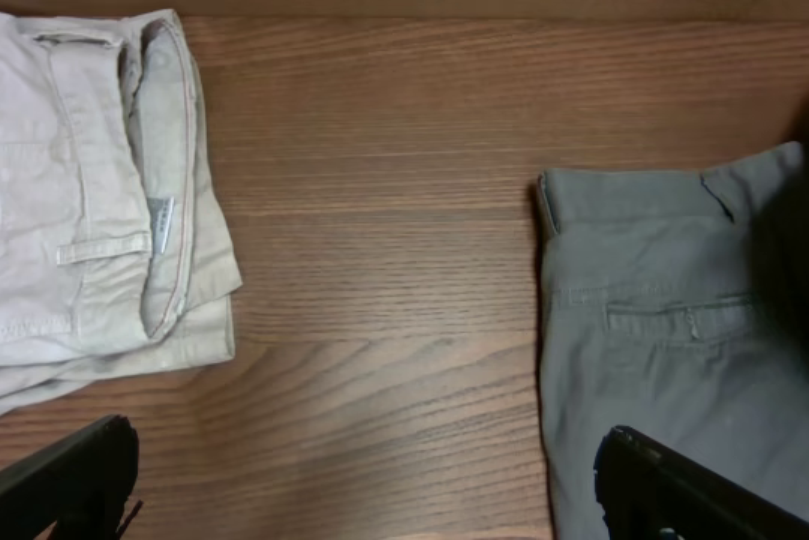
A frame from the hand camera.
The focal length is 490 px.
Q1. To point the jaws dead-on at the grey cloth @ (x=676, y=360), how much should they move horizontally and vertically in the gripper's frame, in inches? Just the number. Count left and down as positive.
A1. [-8.4, 5.1]

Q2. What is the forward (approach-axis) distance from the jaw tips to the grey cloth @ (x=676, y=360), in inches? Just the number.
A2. 8.0

